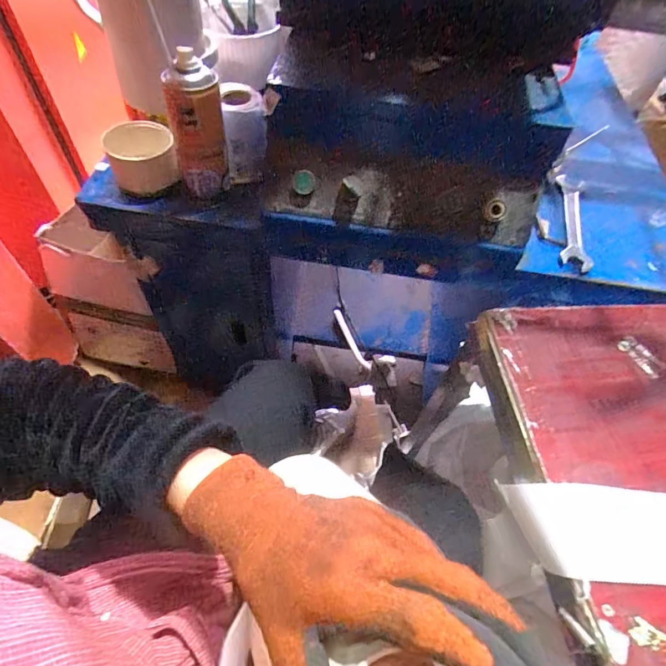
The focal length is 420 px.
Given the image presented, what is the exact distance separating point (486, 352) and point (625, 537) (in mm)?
211

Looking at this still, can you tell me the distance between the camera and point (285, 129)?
1.826 ft

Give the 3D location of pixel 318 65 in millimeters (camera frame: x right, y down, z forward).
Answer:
(-17, -301, 474)

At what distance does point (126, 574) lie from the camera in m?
0.37

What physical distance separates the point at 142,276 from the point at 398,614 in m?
0.67

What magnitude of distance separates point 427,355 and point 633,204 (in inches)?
21.31

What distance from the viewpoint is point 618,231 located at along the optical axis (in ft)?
2.04

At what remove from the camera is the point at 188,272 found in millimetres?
685

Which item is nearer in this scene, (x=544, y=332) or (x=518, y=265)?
(x=544, y=332)

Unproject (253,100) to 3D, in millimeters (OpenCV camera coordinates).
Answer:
(-102, -299, 541)

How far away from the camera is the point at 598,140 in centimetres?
72.4

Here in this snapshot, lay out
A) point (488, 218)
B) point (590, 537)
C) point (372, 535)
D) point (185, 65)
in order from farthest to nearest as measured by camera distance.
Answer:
point (488, 218) → point (185, 65) → point (590, 537) → point (372, 535)

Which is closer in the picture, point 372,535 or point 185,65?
point 372,535

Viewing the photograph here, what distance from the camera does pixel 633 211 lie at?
25.41 inches

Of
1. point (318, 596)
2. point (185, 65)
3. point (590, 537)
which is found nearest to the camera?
point (318, 596)

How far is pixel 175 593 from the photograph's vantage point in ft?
1.26

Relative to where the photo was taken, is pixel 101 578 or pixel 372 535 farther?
pixel 101 578

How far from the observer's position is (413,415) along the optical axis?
1.14 m

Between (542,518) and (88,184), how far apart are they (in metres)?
0.69

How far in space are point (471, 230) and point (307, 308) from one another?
23.82 inches

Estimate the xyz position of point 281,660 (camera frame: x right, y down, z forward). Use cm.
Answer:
(-2.3, 14.9, 19.1)

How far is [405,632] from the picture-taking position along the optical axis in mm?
160

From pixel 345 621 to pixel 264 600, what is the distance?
4.2cm
